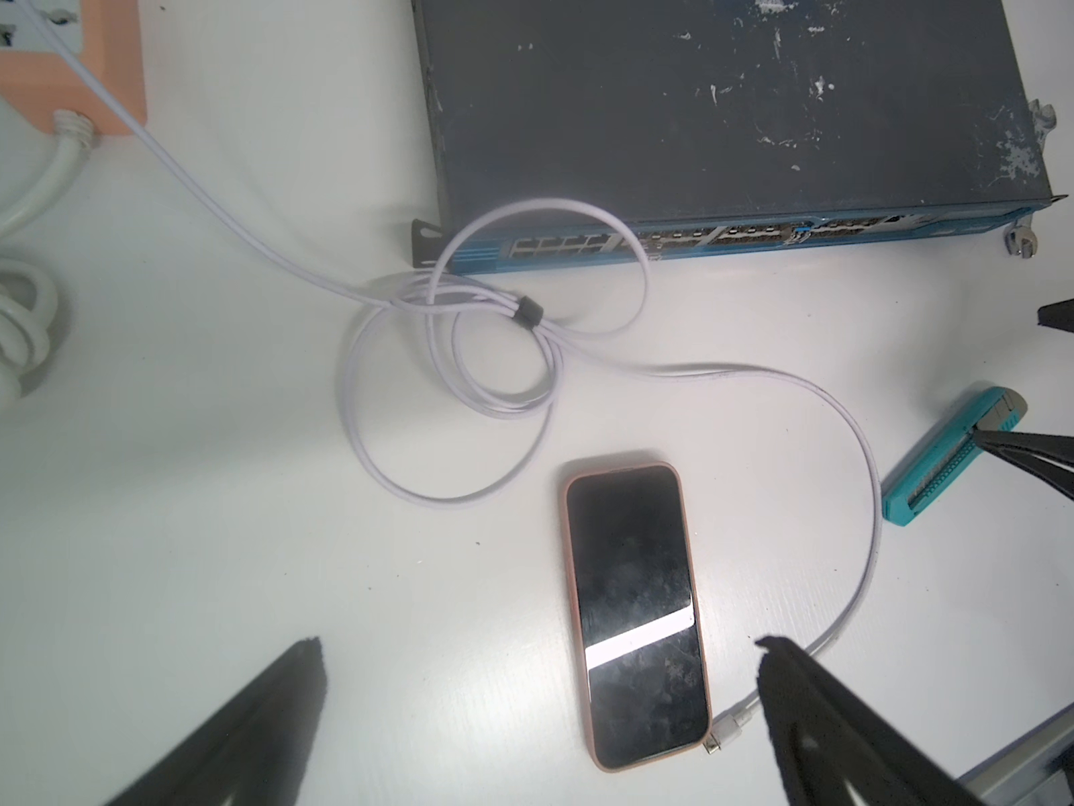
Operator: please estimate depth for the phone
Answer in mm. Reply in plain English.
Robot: That's 251 millimeters.
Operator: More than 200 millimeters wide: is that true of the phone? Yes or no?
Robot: no
